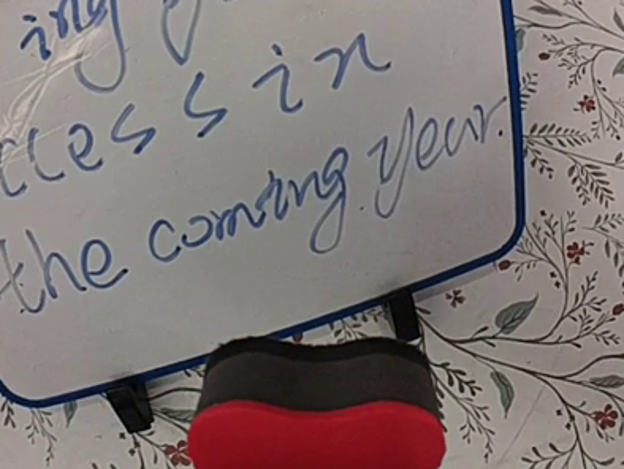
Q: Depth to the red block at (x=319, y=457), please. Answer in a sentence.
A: The depth at the red block at (x=319, y=457) is 7.3 cm.
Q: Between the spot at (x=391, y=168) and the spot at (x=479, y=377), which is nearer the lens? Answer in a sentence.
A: In the comparison between the spot at (x=479, y=377) and the spot at (x=391, y=168), the closer to the camera is the spot at (x=391, y=168).
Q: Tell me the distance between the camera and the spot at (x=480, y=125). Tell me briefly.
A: The depth of the spot at (x=480, y=125) is 24.3 cm.
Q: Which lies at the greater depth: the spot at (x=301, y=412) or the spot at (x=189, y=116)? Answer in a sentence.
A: Of the two, the spot at (x=301, y=412) and the spot at (x=189, y=116), the farther is the spot at (x=189, y=116).
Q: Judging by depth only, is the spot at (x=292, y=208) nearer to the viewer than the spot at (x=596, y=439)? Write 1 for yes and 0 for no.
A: 1
